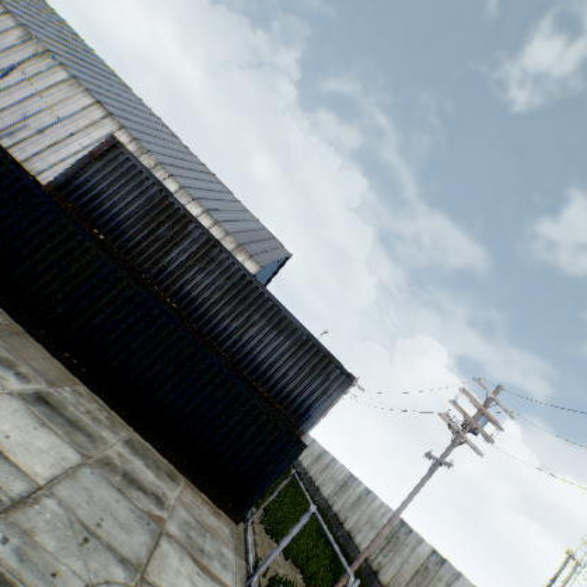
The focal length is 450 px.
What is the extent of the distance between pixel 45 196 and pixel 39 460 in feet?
28.7

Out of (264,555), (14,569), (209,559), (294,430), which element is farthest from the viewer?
(294,430)

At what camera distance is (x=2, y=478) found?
6.37 m

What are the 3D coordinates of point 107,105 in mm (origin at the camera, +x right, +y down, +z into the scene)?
(-16466, -16714, 44313)

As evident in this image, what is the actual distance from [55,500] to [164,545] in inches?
94.9

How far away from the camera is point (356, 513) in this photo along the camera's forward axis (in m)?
27.7

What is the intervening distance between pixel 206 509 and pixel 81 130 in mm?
39096

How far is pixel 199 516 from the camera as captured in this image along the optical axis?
1109 cm

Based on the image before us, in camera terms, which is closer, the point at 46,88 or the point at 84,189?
the point at 84,189

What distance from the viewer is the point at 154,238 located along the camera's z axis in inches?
653

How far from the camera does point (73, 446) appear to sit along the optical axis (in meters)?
9.01

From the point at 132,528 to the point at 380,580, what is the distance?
1713 cm

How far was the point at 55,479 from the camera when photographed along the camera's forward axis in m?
7.39

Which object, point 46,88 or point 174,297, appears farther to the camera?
point 46,88

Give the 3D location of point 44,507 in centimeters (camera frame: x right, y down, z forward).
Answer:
(-345, 303, 650)

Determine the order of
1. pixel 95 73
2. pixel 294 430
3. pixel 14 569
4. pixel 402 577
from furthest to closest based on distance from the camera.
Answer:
pixel 95 73, pixel 402 577, pixel 294 430, pixel 14 569

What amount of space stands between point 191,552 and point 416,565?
14523 millimetres

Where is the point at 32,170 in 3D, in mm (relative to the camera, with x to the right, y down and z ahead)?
(-20693, -9704, 39832)

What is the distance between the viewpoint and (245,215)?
172ft

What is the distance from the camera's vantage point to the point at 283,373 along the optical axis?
16.3 meters

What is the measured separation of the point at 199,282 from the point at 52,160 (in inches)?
1214

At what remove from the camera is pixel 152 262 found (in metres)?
16.4

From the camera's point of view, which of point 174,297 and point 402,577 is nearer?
point 174,297
